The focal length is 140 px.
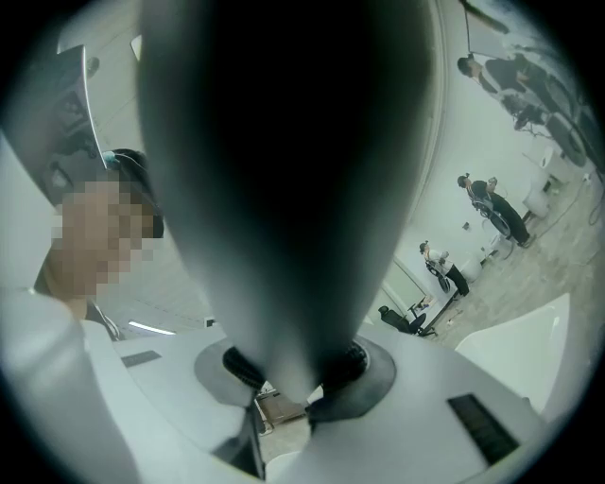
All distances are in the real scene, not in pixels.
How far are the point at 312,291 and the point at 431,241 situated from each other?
489.2 centimetres

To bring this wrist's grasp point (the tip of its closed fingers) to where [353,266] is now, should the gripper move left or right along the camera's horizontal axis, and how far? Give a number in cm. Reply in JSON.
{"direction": "right", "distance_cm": 2.8}

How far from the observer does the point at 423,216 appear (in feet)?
10.670

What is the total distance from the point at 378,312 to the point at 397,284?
2.896 ft

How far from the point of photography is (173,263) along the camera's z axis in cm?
165.4

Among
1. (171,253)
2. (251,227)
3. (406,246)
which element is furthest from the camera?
(406,246)

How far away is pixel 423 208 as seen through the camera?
3.135m

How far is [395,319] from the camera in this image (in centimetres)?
235.7

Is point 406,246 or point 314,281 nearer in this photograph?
point 314,281

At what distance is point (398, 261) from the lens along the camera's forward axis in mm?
3301

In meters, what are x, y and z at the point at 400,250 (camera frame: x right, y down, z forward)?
(2.706, 0.200, 3.409)

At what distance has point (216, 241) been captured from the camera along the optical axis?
5.2cm

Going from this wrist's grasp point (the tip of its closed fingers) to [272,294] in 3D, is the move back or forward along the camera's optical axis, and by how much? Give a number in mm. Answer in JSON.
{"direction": "back", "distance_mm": 51}

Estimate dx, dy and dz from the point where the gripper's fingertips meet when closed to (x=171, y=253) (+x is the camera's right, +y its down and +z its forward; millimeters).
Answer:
(-1757, 86, 1450)

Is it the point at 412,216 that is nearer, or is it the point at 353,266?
the point at 353,266

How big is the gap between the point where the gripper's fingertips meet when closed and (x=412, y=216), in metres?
4.920

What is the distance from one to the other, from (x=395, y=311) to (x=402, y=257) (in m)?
1.412

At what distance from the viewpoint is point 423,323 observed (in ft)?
7.250

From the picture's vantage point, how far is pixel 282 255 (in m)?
0.051

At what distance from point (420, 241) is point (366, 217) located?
4710mm

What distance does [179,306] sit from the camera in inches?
88.90

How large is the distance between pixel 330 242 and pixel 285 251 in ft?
0.054

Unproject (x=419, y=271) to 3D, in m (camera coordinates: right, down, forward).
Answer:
(2.983, 0.708, 2.945)

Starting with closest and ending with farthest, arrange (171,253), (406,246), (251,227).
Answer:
(251,227) < (171,253) < (406,246)

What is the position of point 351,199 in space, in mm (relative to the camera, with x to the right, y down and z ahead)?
(18, -16, 49)

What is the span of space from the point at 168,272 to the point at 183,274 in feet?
0.791

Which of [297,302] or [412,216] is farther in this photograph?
[412,216]
